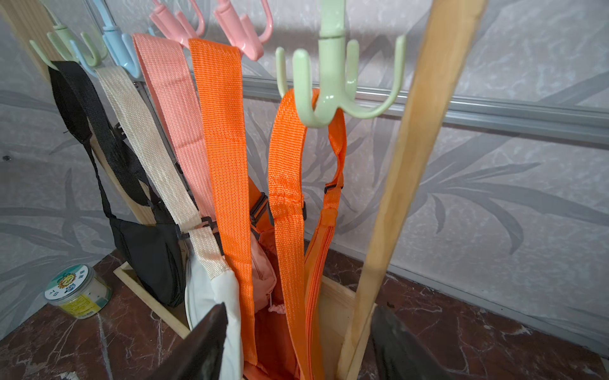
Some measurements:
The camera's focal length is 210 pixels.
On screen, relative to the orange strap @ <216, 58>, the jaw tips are lower.
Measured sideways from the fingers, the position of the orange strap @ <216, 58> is 6.7 centimetres left.
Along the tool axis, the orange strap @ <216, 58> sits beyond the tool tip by 13.5 centimetres.
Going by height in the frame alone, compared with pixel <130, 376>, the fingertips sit higher.
